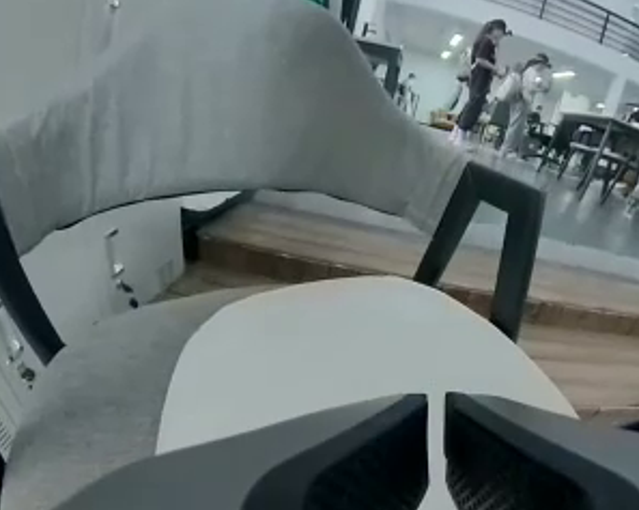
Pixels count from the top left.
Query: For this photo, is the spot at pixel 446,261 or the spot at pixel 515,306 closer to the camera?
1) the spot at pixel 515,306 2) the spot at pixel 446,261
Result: 1) the spot at pixel 515,306
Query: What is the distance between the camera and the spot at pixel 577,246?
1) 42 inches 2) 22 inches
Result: 1) 42 inches
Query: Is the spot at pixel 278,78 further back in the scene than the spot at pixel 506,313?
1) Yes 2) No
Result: 1) Yes
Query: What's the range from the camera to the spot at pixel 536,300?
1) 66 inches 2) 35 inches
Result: 2) 35 inches
